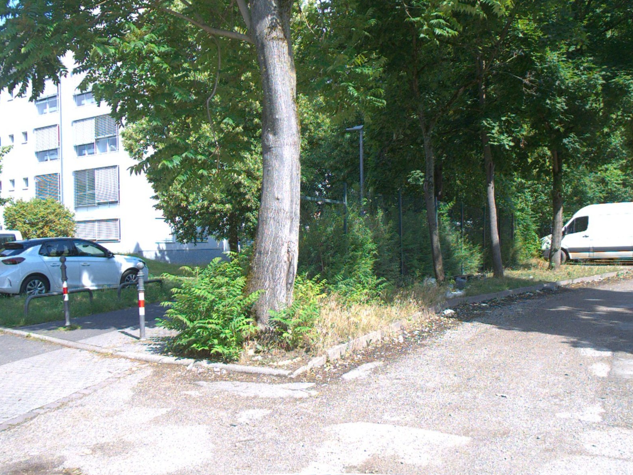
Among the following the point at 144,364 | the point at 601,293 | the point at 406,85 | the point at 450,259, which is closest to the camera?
the point at 144,364

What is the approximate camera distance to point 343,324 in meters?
8.54

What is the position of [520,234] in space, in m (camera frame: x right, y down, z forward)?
(9.01, -0.11, 28.89)

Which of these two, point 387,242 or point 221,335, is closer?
point 221,335

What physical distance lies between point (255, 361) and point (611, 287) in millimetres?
12103

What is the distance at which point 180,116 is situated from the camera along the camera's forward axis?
9349 mm

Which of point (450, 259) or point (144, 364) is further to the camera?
point (450, 259)

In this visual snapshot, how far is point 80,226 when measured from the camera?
1637 inches

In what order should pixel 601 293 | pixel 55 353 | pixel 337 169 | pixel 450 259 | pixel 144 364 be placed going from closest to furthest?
pixel 144 364
pixel 55 353
pixel 601 293
pixel 450 259
pixel 337 169

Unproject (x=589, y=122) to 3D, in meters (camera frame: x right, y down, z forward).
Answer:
(8.44, -3.38, 20.24)

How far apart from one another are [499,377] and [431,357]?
4.06 feet

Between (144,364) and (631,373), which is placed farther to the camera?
(144,364)

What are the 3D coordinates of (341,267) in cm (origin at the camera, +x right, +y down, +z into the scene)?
(42, 48, 1085)

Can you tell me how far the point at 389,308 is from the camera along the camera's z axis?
10.6m

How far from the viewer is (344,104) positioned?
1018 cm

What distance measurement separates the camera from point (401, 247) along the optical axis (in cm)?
1361

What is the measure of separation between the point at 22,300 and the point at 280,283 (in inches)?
322

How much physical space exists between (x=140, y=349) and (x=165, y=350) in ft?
1.77

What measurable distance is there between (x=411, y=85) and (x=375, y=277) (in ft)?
12.8

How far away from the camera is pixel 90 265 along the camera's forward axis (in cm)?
1590

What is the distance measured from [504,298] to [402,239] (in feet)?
9.29

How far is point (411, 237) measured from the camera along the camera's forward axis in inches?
579

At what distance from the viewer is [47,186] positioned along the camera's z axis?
144ft
